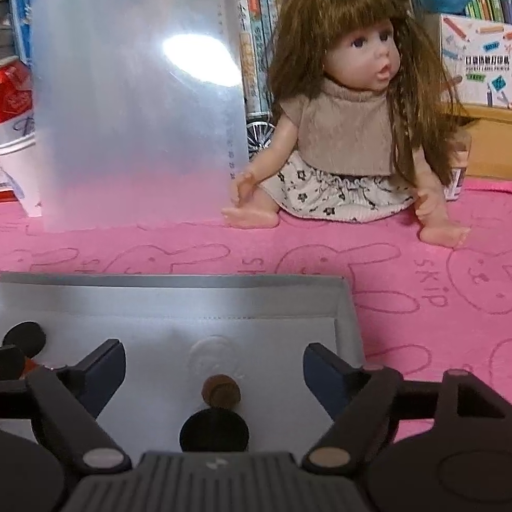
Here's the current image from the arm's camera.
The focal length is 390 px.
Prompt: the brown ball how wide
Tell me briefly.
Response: Width-wise, the brown ball comes in at 2.0 centimetres.

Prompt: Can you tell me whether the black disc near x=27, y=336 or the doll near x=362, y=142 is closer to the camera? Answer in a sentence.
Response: In this photo, of the black disc near x=27, y=336 and the doll near x=362, y=142, the one closer to the camera is the black disc.

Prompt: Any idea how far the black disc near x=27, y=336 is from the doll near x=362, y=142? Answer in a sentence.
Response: The doll near x=362, y=142 lies at a distance from the black disc near x=27, y=336 of about 31.1 centimetres.

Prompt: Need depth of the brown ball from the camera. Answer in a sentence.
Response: The brown ball has a depth from the camera of 19.3 centimetres.

